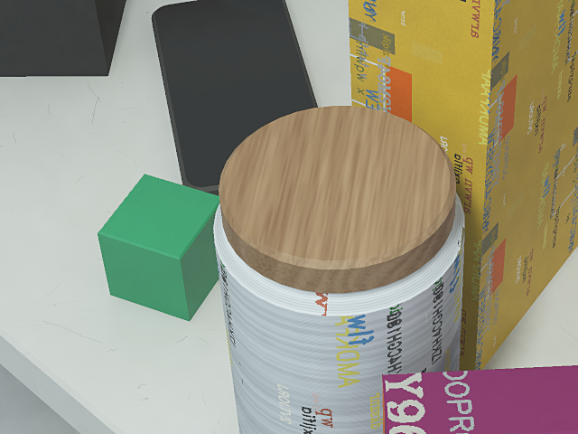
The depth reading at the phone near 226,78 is 72.1 cm.
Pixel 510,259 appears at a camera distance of 56.6 cm.
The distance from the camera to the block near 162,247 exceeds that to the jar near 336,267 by 14.2 cm.
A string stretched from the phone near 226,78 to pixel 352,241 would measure 27.8 cm.
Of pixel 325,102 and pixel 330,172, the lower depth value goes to pixel 330,172.
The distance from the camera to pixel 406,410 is 45.9 cm.
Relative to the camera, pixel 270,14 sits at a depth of 75.7 cm.
